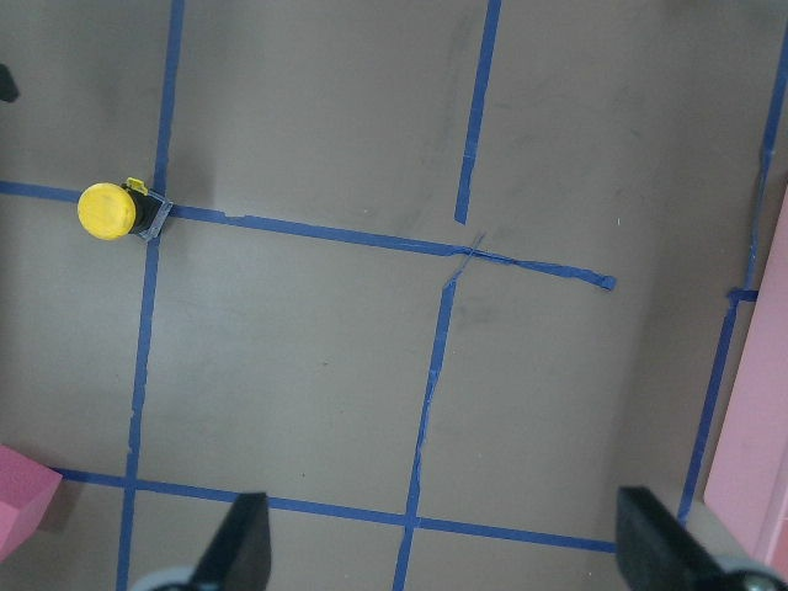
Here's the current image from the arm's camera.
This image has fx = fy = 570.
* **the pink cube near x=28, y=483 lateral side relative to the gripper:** Left
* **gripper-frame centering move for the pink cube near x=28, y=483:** Left 31 centimeters, then down 12 centimeters
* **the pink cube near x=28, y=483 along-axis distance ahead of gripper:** 29 centimeters
